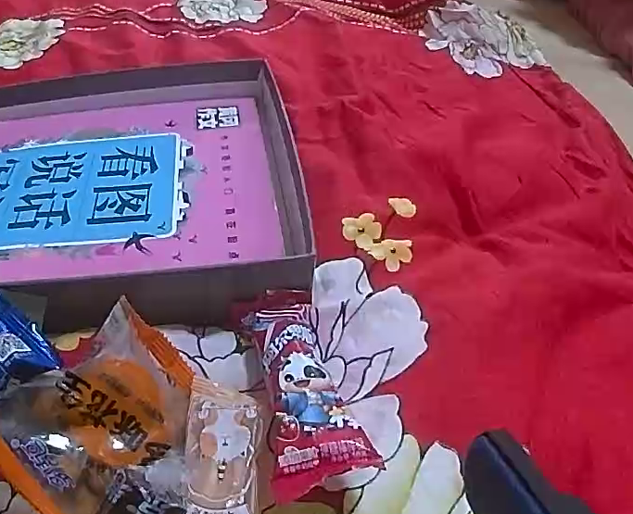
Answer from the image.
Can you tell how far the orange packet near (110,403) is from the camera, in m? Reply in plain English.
The estimated depth of the orange packet near (110,403) from the camera is 0.193 m.
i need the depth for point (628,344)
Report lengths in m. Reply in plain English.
Along the camera's viewing axis, point (628,344) is 0.270 m out.
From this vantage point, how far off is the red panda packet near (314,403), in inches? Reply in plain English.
Along the camera's viewing axis, the red panda packet near (314,403) is 7.8 in out.
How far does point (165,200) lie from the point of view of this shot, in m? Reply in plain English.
The camera is separated from point (165,200) by 0.328 m.
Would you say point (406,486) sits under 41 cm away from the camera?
Yes
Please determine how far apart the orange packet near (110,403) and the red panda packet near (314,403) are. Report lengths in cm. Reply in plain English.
The real-world distance between the orange packet near (110,403) and the red panda packet near (314,403) is approximately 7.4 cm.
